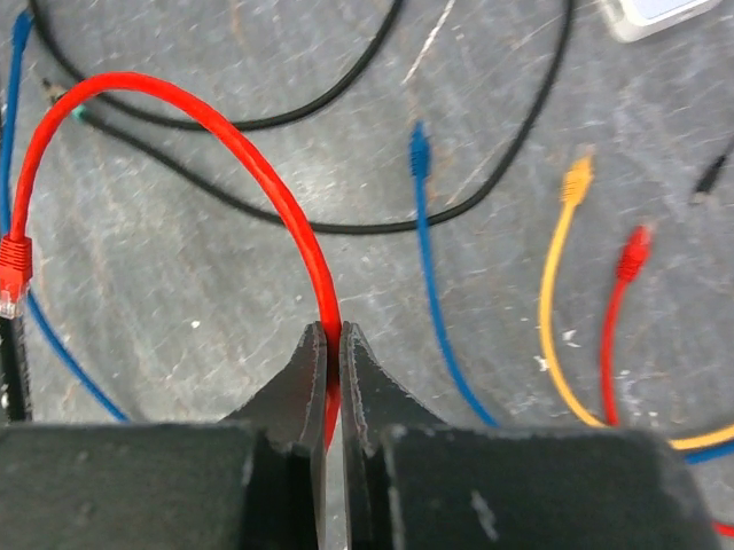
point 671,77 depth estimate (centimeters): 33.9
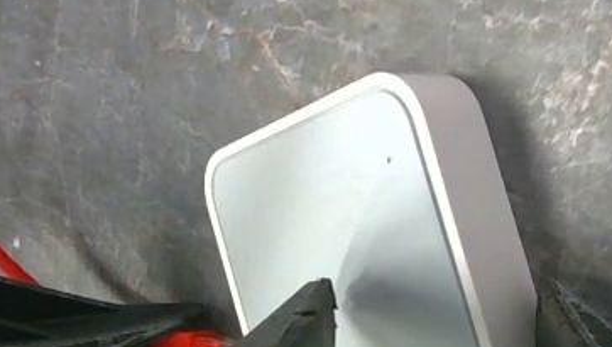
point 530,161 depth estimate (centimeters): 14.6
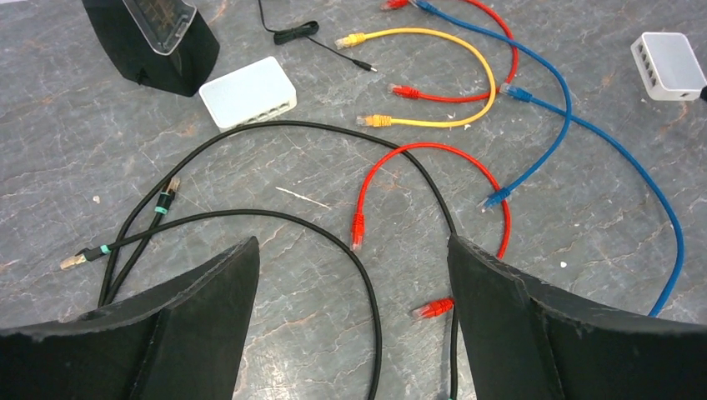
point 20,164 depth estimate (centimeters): 41.1
